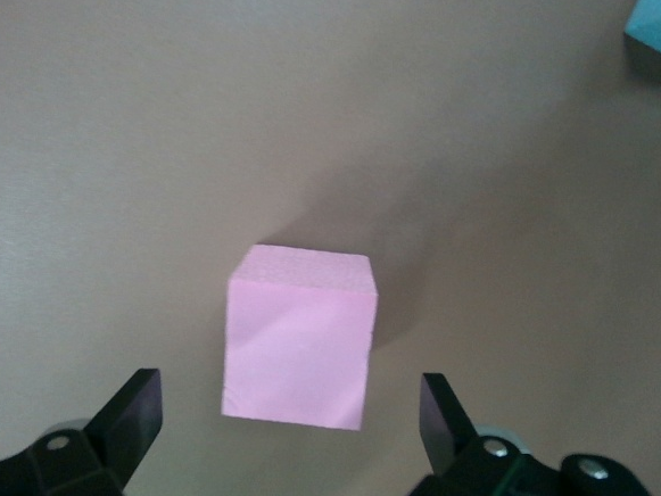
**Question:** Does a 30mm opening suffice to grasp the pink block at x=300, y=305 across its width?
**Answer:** no

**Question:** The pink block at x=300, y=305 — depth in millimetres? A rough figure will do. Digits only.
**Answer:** 175

